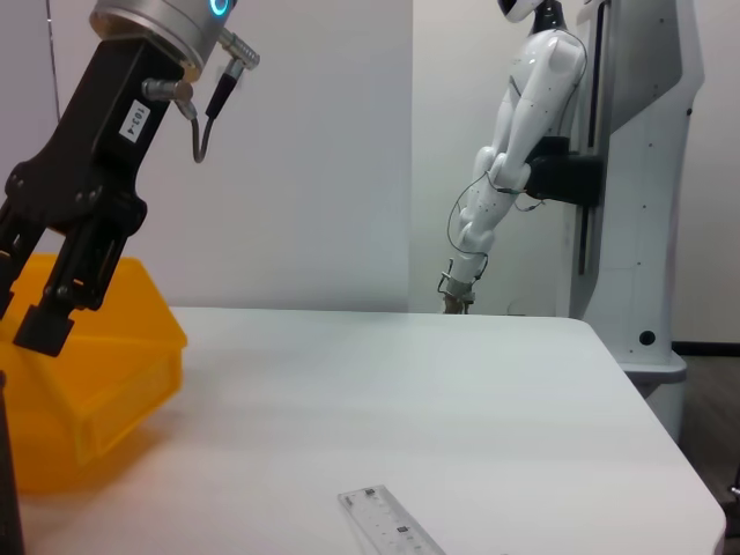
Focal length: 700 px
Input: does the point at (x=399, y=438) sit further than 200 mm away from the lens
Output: Yep.
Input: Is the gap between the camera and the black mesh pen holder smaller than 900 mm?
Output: I can't find the black mesh pen holder in this picture.
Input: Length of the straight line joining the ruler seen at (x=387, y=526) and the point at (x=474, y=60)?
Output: 2227 mm.
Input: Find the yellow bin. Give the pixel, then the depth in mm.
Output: (x=91, y=369), 523 mm
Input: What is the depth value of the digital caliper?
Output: I'd need a view that shows the digital caliper, and this one doesn't.
